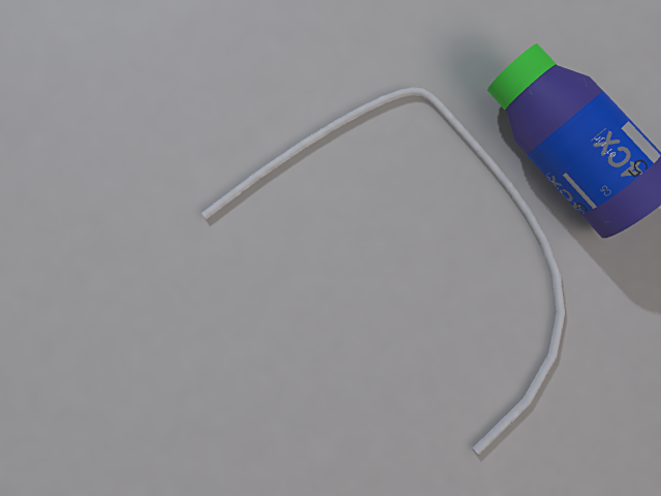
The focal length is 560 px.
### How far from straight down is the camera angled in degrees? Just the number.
8

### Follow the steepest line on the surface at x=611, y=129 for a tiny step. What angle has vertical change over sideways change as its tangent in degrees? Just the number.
6

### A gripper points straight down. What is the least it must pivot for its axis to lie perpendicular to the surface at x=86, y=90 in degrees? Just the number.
0

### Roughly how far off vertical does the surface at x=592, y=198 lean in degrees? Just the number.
25

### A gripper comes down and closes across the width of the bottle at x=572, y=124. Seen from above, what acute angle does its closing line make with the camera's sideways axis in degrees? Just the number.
44

